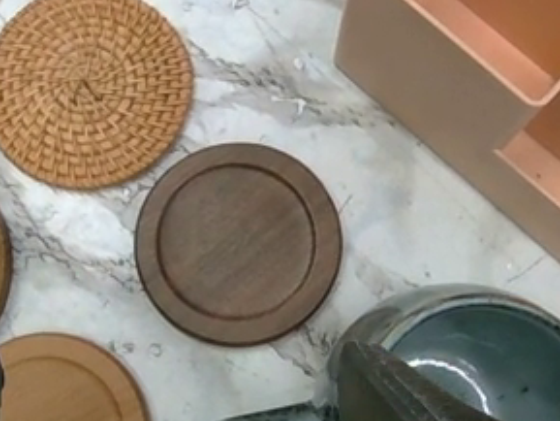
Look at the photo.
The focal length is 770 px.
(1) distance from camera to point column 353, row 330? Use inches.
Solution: 11.2
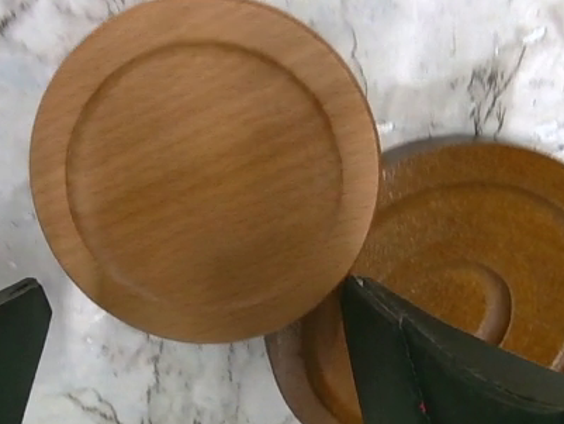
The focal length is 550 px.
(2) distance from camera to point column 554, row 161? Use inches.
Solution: 6.2
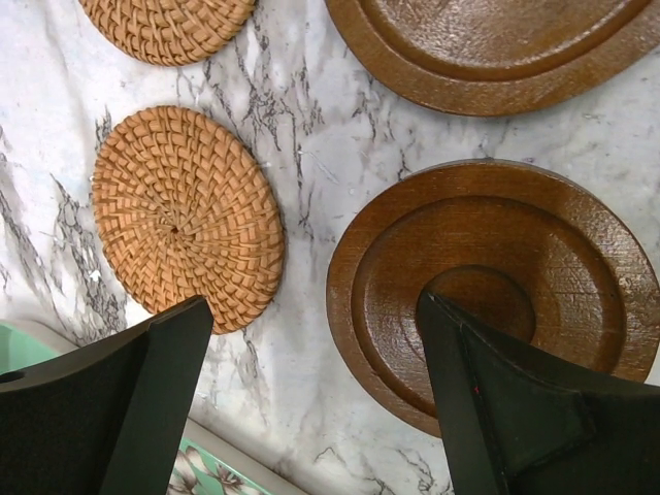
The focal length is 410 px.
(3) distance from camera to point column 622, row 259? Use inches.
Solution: 4.4
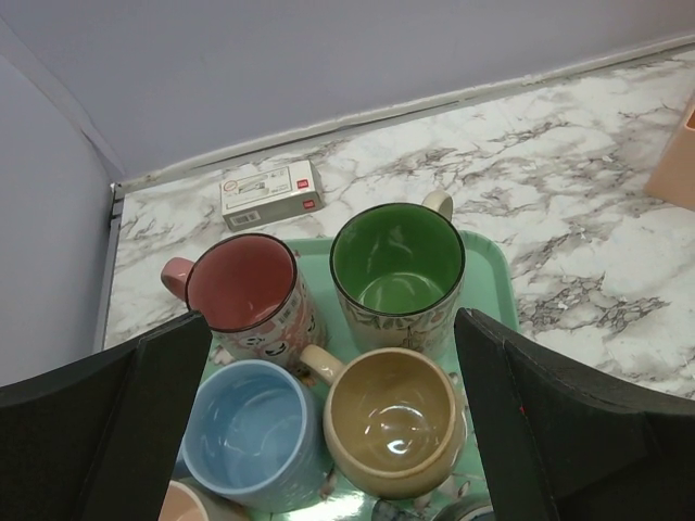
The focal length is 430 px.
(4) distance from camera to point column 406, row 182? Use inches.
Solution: 20.0
